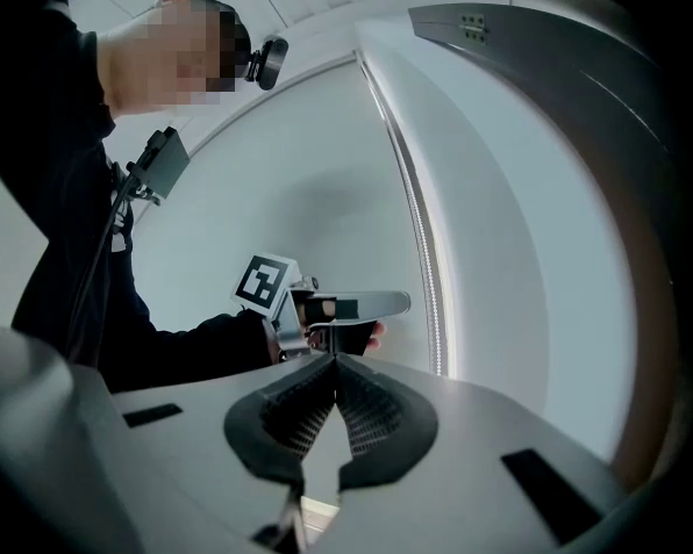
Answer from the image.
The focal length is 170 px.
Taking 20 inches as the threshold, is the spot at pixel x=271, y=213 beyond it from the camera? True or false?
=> False
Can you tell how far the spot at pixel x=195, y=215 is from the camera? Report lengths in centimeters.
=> 59.4 centimeters
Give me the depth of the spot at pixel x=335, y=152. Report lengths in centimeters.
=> 40.0 centimeters
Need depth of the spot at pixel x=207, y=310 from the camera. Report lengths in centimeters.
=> 43.3 centimeters
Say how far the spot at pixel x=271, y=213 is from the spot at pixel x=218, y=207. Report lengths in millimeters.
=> 315 millimeters
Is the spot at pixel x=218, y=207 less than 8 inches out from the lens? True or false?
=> False
